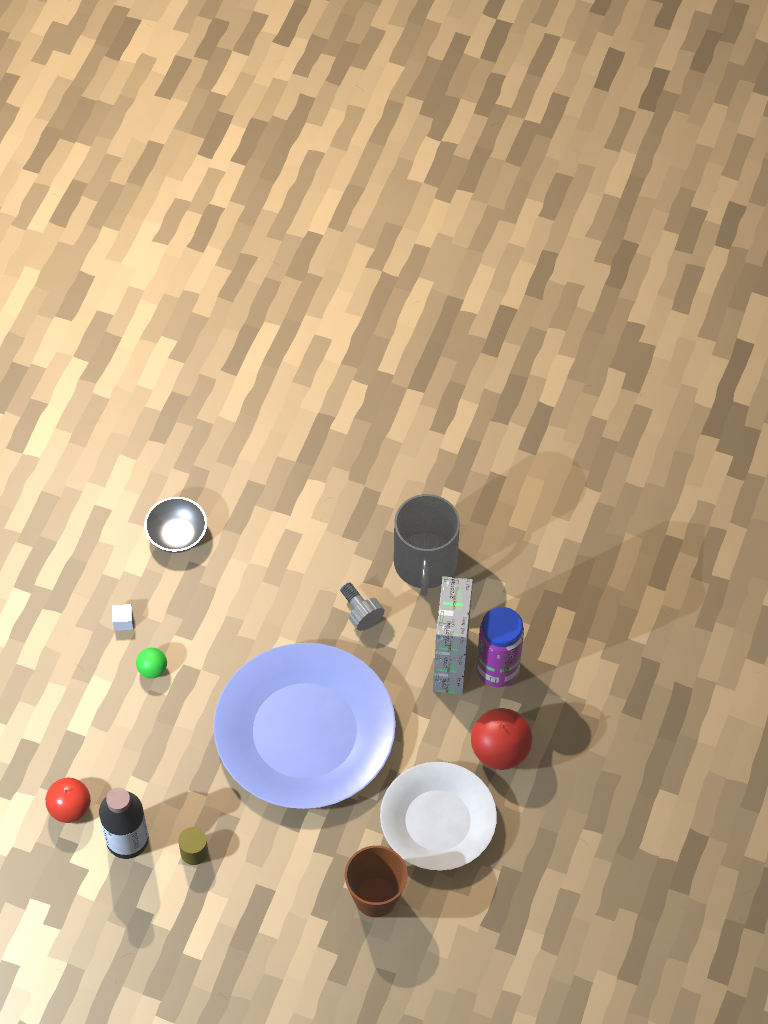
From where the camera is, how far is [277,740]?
3259mm

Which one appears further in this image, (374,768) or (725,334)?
(725,334)

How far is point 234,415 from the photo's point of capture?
3.522 meters

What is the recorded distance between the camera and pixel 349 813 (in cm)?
321.1

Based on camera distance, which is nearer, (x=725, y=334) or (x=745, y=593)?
(x=745, y=593)

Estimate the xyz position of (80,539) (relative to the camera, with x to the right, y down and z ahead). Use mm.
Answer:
(-434, 39, 3417)

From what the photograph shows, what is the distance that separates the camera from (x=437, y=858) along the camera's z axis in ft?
10.394

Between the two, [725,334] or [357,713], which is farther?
[725,334]

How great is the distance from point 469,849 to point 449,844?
0.097ft

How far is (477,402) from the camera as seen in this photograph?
353.6 cm

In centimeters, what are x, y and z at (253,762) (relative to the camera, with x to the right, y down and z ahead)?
(-17.7, 33.9, 323.8)

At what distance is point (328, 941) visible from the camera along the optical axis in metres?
3.122

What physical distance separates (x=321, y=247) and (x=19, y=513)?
637 millimetres

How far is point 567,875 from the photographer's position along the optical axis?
316.9 cm

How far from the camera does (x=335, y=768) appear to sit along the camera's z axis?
10.627 feet

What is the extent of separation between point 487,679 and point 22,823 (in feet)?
2.162

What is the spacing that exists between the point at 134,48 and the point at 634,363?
0.986 metres
